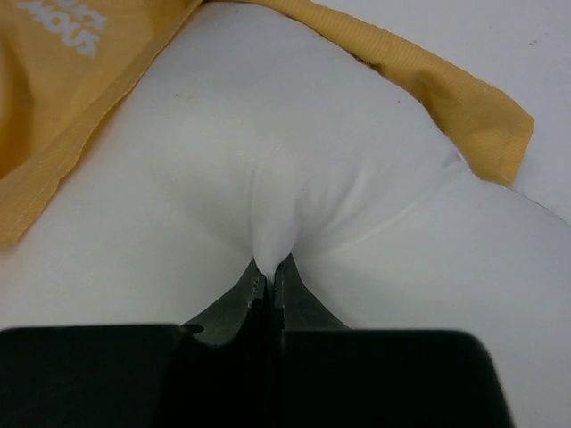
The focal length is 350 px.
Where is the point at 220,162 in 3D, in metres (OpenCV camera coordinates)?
(-0.029, -0.024, 0.154)

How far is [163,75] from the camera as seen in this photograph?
0.172 metres

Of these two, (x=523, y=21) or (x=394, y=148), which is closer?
(x=394, y=148)

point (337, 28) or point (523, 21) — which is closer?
point (337, 28)

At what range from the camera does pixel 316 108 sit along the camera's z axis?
0.156m

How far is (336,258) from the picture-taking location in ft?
0.486

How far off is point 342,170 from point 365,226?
25 mm

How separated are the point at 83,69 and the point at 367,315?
0.217 meters

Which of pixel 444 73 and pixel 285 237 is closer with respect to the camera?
pixel 285 237

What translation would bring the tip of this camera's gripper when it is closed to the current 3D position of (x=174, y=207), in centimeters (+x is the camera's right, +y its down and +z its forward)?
(-4.9, -2.4, 2.0)

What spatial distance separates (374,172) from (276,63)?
0.242 feet

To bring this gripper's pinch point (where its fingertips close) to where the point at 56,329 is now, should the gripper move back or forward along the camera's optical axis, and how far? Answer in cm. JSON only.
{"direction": "back", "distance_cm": 11.4}

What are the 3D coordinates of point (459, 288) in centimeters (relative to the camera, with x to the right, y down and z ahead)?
(7.3, 3.0, 14.8)

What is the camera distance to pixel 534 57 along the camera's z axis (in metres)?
0.275

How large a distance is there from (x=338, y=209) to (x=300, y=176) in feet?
0.067

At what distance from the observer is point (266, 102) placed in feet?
0.517

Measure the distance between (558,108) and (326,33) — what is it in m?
0.199

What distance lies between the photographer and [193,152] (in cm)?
15.8

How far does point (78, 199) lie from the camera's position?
0.584ft

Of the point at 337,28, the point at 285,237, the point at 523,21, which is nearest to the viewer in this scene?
the point at 285,237

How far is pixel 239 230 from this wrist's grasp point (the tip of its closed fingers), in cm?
2.3

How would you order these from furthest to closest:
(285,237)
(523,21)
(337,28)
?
(523,21), (337,28), (285,237)

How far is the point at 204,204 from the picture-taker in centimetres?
16.2

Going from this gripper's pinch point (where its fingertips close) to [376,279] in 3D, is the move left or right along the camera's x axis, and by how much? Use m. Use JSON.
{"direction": "right", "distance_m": 0.042}

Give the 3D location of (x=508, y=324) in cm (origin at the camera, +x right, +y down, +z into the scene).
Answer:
(9.3, 4.5, 14.7)

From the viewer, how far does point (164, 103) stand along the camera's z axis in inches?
6.53

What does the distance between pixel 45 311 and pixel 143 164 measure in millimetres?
92
